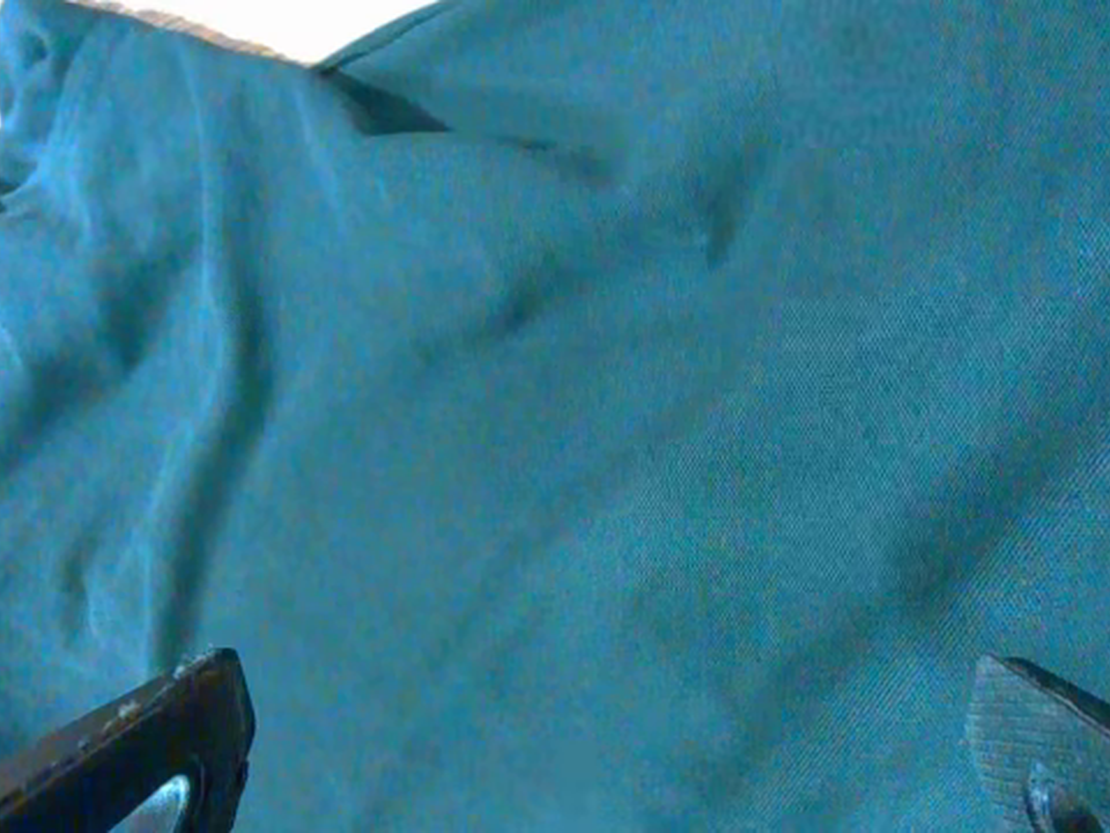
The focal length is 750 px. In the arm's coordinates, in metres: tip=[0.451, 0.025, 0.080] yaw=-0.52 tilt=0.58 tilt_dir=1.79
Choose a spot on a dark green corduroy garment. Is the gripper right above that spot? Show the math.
Dark green corduroy garment: at (604, 369)
Where the gripper would land: (781, 561)
Error right in the image: about -0.047 m
Error up in the image: about 0.046 m
Image right, in the arm's axes = (cos(yaw), sin(yaw)) = (cos(-0.52), sin(-0.52)) = (0.868, -0.497)
Image up, in the arm's axes = (-sin(yaw), cos(yaw)) = (0.497, 0.868)
Move = error right * image right + error up * image up = -0.047 * (0.868, -0.497) + 0.046 * (0.497, 0.868) = (-0.018, 0.063) m
New position = tip + move = (0.451, 0.025) + (-0.018, 0.063) = (0.433, 0.088) m
Length of the move = sqrt((-0.018)^2 + 0.063^2) = 0.066 m
Lined up (within 0.02 m)? 0.066 >= 0.02, so no
